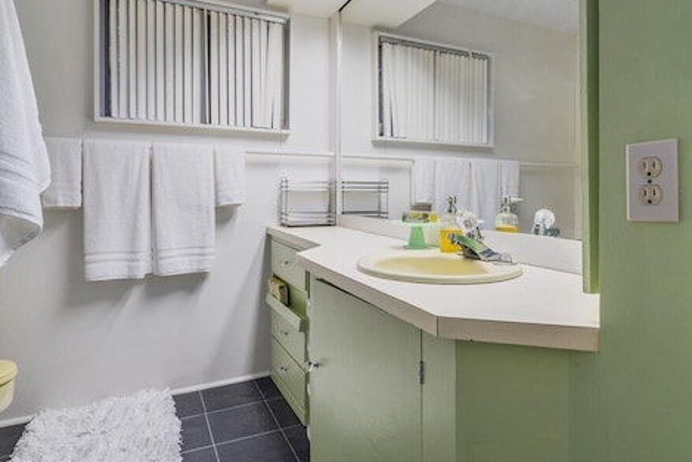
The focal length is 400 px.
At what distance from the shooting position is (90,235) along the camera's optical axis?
1.90 m

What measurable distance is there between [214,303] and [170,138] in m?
0.90

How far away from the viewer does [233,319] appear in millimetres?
2273

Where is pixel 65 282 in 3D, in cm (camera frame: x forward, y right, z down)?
(197, -131, 23)

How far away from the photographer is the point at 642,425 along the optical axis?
580mm

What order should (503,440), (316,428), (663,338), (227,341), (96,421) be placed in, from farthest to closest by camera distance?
(227,341) → (96,421) → (316,428) → (503,440) → (663,338)

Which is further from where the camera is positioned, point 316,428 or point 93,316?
point 93,316

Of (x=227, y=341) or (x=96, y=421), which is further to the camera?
(x=227, y=341)

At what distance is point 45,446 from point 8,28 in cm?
158

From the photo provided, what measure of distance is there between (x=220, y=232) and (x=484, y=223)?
4.66 ft

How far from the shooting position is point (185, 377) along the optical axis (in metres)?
2.20

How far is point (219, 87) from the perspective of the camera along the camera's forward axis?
2.10 meters

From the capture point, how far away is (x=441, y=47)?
1.61 m

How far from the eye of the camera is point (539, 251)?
1.15 m

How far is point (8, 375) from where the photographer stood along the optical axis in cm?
156

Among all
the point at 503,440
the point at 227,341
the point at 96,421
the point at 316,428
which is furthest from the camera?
the point at 227,341

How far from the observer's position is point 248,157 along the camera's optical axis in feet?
7.28

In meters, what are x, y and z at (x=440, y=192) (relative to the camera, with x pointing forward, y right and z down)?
(1.69, 0.41, -0.17)

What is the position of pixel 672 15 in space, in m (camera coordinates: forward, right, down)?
(0.50, 0.44, -0.29)

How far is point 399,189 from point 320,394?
1.07m

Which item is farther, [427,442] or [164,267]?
[164,267]

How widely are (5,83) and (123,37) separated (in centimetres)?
123

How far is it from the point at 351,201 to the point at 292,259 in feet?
1.98
